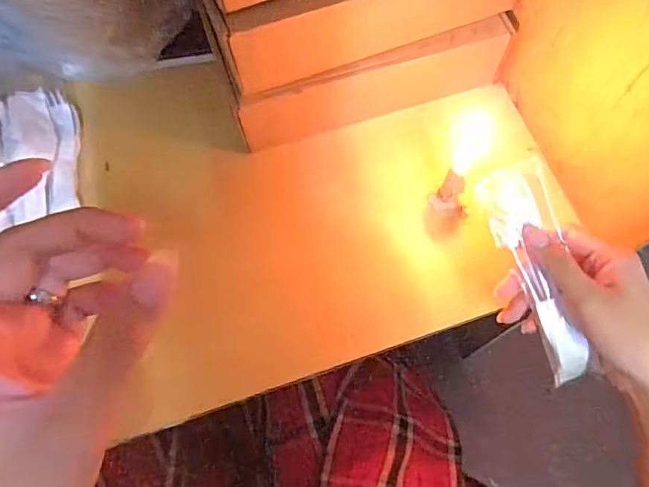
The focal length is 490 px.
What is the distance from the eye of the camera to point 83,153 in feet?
1.565

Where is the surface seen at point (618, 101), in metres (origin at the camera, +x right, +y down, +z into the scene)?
(0.231, -0.111, 0.363)

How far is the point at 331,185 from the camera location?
0.487 metres

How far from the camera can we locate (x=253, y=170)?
0.492 metres

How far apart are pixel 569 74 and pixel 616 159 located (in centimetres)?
8.5

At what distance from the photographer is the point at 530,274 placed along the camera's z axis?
340 millimetres

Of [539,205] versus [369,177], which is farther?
[369,177]

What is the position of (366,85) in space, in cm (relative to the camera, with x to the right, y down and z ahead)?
(4.8, -18.1, 54.6)

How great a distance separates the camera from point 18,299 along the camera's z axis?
0.194 m

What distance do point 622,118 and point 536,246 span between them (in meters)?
0.142

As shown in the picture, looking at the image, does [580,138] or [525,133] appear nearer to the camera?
[580,138]

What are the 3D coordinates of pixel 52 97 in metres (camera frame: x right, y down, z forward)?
(-0.260, -0.140, 0.477)

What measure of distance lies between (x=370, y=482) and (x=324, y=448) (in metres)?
0.053

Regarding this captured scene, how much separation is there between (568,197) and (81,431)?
1.409ft

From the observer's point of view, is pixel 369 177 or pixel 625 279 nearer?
pixel 625 279

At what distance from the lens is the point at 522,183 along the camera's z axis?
32.5cm

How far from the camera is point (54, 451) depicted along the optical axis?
0.187 metres

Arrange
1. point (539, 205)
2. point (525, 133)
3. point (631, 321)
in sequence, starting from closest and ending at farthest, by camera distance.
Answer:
1. point (631, 321)
2. point (539, 205)
3. point (525, 133)

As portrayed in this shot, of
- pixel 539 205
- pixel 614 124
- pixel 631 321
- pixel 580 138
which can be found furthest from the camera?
pixel 580 138

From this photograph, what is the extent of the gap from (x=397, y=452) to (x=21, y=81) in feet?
1.655

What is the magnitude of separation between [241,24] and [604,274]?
0.332 m

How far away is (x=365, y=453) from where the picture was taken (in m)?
0.437

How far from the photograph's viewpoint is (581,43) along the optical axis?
0.381 m
